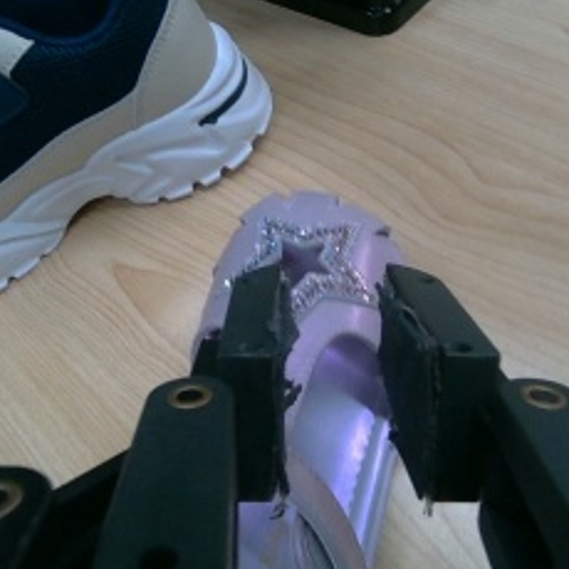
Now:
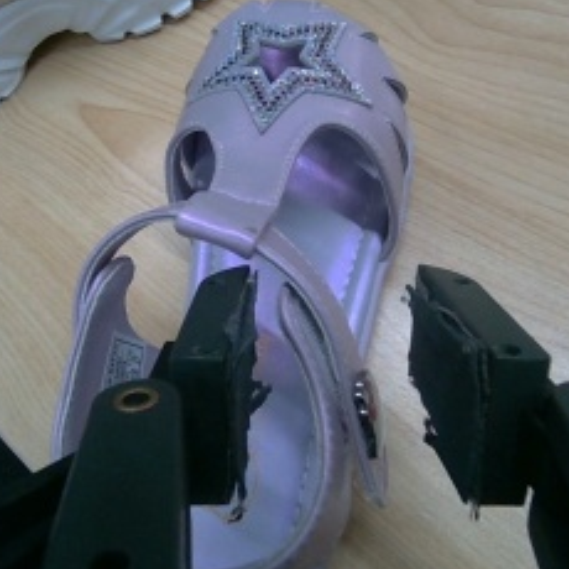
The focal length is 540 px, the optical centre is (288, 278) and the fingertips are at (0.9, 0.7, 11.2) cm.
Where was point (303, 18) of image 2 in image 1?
[322, 218]
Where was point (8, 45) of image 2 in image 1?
[54, 211]
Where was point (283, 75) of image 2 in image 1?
[301, 280]
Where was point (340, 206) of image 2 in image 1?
[354, 389]
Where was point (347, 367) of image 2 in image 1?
out of view
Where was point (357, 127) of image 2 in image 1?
[368, 332]
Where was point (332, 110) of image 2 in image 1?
[347, 317]
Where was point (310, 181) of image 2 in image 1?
[325, 368]
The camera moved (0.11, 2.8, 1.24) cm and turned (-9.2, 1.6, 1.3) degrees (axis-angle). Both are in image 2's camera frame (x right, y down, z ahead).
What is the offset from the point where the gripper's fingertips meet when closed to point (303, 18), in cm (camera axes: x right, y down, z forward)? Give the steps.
In image 1: (322, 218)
Lens distortion: small
With the camera's turn undone = (322, 218) rotated by (9.2, -1.6, -1.3) degrees = (305, 127)
Parallax in y = 127 - 18 = 109 px
Pixels from centre = 127 - 278 = -151 px
Depth = (focal length * move down - pixels from centre * move ahead) / parallax = (540 * 2.8 - (-151) * 1.24) / 109 = (1512 - (-187.24)) / 109 = 1699.24 / 109 = 15.6 cm
Right of the camera = (x - centre x) * depth / focal length = (303 - 288) * 15.6 / 540 = 0.4 cm
Down from the camera = (y - centre y) * depth / focal length = (18 - 278) * 15.6 / 540 = -7.5 cm
From the fingertips = (right, down, depth) - fingertips = (0.4, -7.5, 15.6) - (0.9, 0.7, 11.2) = (-0.5, -8.2, 4.4) cm
Is that point where the fingertips would close? no
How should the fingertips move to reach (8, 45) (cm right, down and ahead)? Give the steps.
In image 1: (54, 211)
Lens distortion: small
With the camera's turn undone = (54, 211) rotated by (9.2, -1.6, -1.3) degrees = (25, 125)
Parallax in y = 125 - 45 = 80 px
Pixels from centre = 125 - 278 = -153 px
Depth = (focal length * move down - pixels from centre * move ahead) / parallax = (540 * 2.8 - (-153) * 1.24) / 80 = (1512 - (-189.72)) / 80 = 1701.72 / 80 = 21.3 cm
Right of the camera = (x - centre x) * depth / focal length = (8 - 288) * 21.3 / 540 = -11.0 cm
Down from the camera = (y - centre y) * depth / focal length = (45 - 278) * 21.3 / 540 = -9.2 cm
From the fingertips = (right, down, depth) - fingertips = (-11.0, -9.2, 21.3) - (0.9, 0.7, 11.2) = (-11.9, -9.9, 10.1) cm
Is that point where the fingertips would close? no
